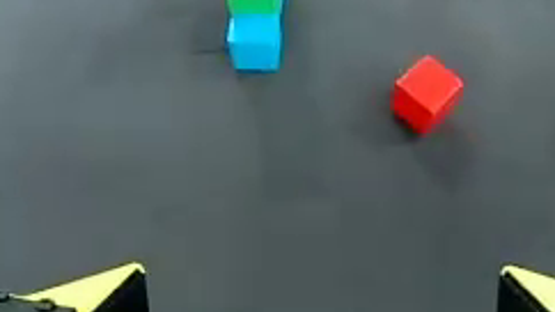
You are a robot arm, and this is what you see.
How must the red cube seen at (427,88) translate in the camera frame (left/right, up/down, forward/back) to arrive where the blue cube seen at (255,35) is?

Left: 10.4 cm, up: 3.4 cm, forward: 2.2 cm.

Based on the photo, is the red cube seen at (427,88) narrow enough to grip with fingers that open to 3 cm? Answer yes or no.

No.

